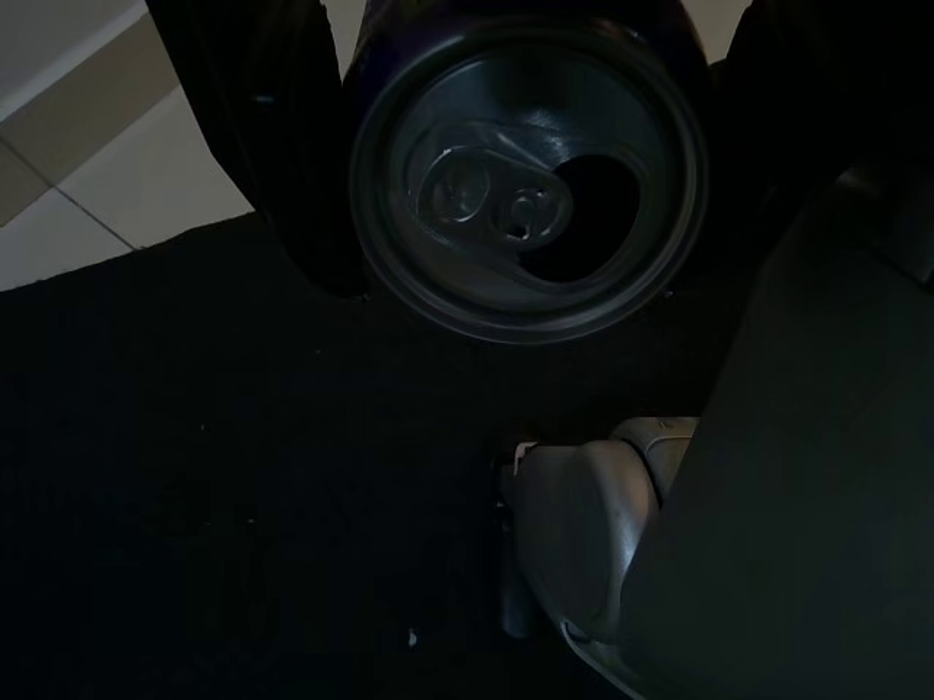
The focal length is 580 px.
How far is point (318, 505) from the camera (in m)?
0.536
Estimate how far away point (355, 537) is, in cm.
52.5
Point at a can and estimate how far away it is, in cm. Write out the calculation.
Location: (530, 171)
Opposite edges: (350, 172), (708, 172)
Size in pixels = 708 − 350 = 358 px
Physical size ≈ 4.8 cm
Depth = focal length × physical size ÷ size in pixels = 580 × 4.8 ÷ 358 = 7.8 cm
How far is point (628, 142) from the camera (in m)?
0.075
